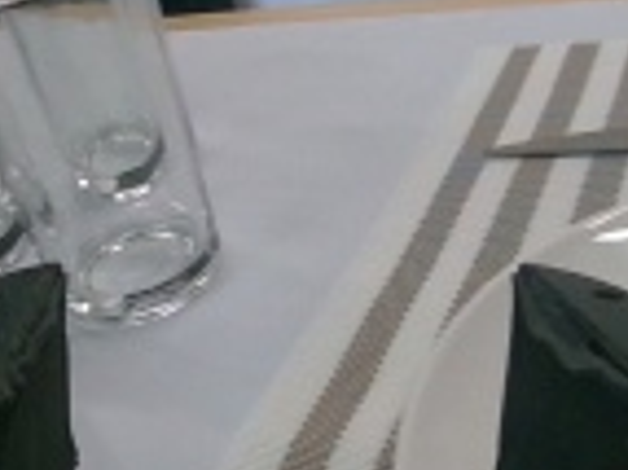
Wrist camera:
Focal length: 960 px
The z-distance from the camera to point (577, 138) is 13.0 inches.
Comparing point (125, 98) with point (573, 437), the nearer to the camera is point (573, 437).
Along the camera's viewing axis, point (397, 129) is 14.5 inches out.
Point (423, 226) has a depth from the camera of 12.2 inches.
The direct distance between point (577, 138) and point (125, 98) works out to 6.1 inches.
